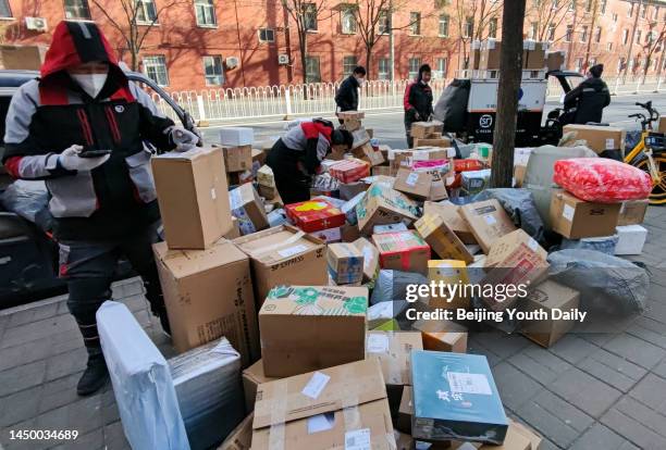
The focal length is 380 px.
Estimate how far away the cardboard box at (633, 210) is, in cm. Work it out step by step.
Opposite edges: (619, 212), (646, 212)
Actual span ≈ 23.5 cm
Span in the image = 646 - 619 = 27 px
Depth = focal length × actual span / span in the image = 380 × 23.5 / 27 = 330.7 cm
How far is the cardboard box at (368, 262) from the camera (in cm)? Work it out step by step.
Opposite edges: (360, 237), (373, 281)
Actual span ≈ 33.6 cm
Span in the image = √((373 - 360)² + (281 - 237)²) = 46 px
Depth = focal length × actual span / span in the image = 380 × 33.6 / 46 = 277.6 cm
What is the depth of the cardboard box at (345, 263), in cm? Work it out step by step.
Opposite edges: (345, 242), (345, 284)
Actual span ≈ 28.2 cm
Span in the image = 284 - 242 = 42 px
Depth = focal length × actual span / span in the image = 380 × 28.2 / 42 = 255.1 cm
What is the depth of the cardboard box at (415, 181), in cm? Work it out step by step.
Opposite edges: (395, 177), (431, 187)
Actual span ≈ 35.7 cm
Span in the image = √((431 - 395)² + (187 - 177)²) = 37 px
Depth = focal length × actual span / span in the image = 380 × 35.7 / 37 = 366.6 cm
